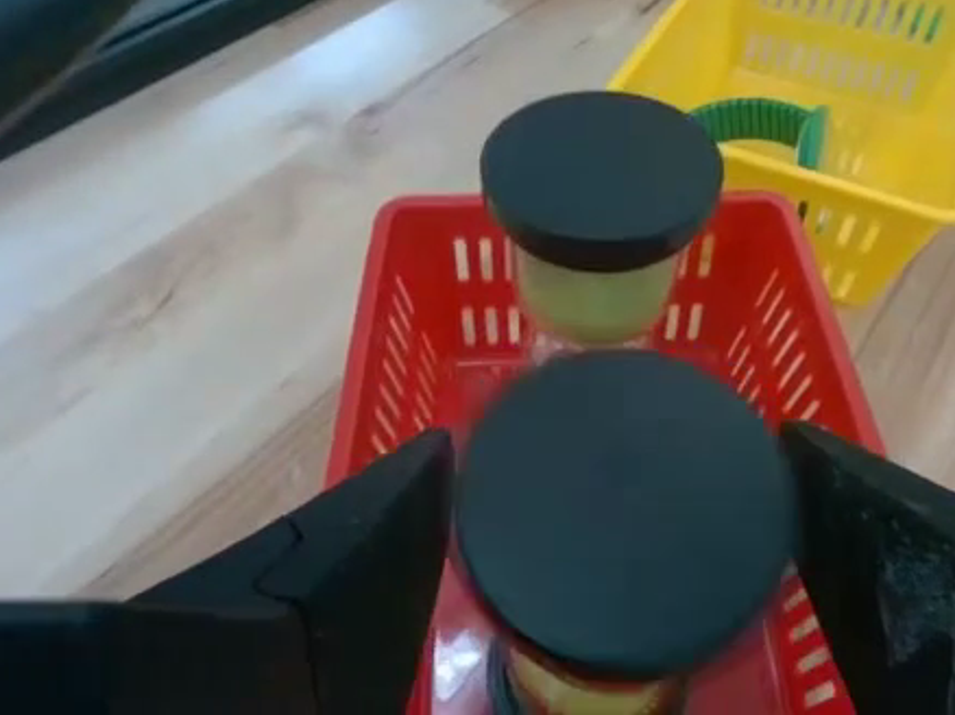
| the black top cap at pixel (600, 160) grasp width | 4.2 centimeters |
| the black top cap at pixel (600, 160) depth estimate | 12.6 centimeters |
